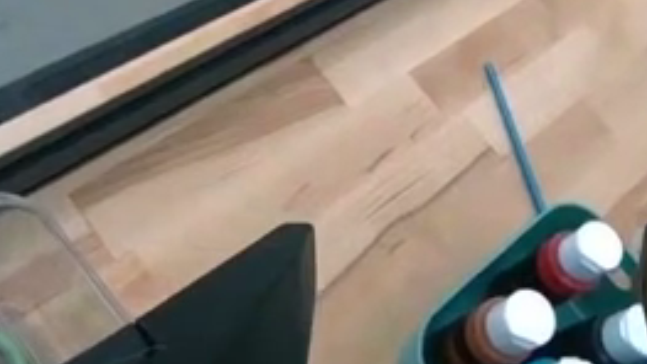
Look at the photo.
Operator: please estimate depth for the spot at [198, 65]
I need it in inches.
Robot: 19 in
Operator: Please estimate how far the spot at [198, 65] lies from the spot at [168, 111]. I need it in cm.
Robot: 3 cm
